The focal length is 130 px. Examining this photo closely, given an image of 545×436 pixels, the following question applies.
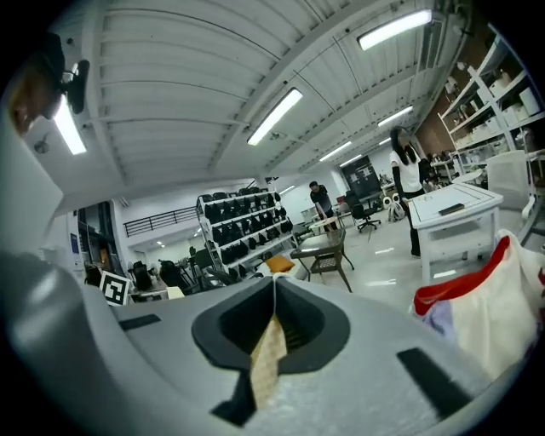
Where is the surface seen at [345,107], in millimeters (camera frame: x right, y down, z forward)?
(1651, -2456, 2201)

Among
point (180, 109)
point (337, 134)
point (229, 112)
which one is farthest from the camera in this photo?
point (337, 134)

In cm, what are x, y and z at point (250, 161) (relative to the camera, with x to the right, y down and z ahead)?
(-65.4, -152.8, 349.8)

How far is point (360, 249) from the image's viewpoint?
2.145m

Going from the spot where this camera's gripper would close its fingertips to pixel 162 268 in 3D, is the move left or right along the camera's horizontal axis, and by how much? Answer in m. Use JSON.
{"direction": "left", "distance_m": 1.698}

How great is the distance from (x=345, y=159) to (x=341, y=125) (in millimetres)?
1761

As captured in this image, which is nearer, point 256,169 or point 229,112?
point 229,112

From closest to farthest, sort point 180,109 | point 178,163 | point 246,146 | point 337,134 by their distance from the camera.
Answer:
point 180,109
point 178,163
point 246,146
point 337,134

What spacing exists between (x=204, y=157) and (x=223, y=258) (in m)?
2.160

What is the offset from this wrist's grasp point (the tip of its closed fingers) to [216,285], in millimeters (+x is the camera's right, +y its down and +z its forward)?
(-802, 965, 1493)

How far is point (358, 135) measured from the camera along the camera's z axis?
3576 millimetres

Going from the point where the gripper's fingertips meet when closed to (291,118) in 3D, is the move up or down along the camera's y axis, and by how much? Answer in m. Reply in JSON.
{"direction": "up", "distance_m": 2.067}

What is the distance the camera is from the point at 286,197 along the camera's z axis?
5.110 meters

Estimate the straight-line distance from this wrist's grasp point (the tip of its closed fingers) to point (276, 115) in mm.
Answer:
2162

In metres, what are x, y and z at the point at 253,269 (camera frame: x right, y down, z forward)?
(-0.448, 1.228, 2.695)

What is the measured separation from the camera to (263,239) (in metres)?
2.744

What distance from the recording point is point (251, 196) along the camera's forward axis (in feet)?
9.680

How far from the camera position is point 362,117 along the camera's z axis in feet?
9.060

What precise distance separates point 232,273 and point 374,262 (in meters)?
2.329

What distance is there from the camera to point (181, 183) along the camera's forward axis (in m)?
2.542

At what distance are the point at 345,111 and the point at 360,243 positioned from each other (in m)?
2.999

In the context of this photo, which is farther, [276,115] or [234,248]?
[234,248]

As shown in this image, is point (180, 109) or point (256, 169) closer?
point (180, 109)

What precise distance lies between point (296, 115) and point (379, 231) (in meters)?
3.144

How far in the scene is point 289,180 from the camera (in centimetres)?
449.5

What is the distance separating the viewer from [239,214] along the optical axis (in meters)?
2.678

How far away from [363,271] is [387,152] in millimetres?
4758
